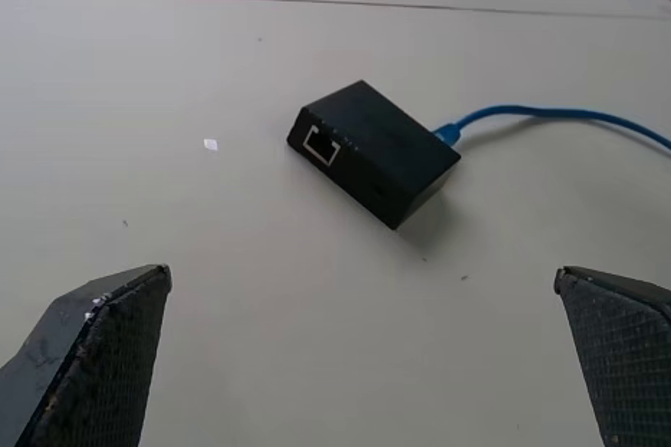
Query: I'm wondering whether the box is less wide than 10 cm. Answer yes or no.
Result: yes
